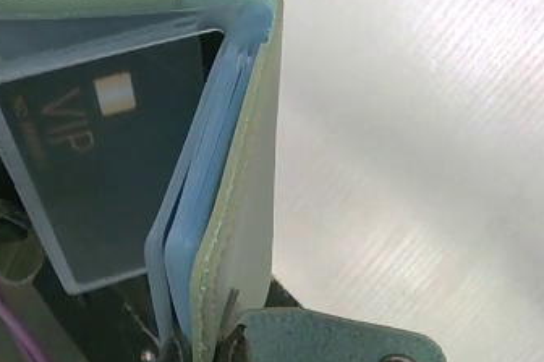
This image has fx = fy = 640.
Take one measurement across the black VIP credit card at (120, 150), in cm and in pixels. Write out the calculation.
Real span ≈ 5.6 cm
Opposite edges: (106, 57), (140, 269)
Span in the image = √((140 − 106)² + (269 − 57)²) = 215 px
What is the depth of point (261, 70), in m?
0.132
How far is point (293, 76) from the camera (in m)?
0.387
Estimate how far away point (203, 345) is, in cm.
12.3
